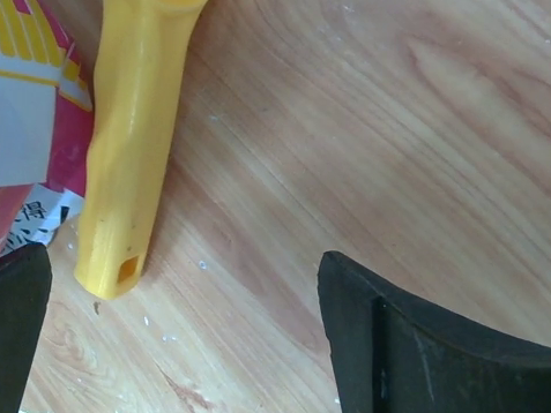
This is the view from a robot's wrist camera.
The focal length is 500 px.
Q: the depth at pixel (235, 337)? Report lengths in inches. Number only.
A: 8
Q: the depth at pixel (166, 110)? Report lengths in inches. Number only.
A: 6
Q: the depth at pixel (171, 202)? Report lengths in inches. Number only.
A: 8
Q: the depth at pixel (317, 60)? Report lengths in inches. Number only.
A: 6
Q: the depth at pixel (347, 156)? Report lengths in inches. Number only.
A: 6
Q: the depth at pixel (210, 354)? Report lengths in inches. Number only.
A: 8
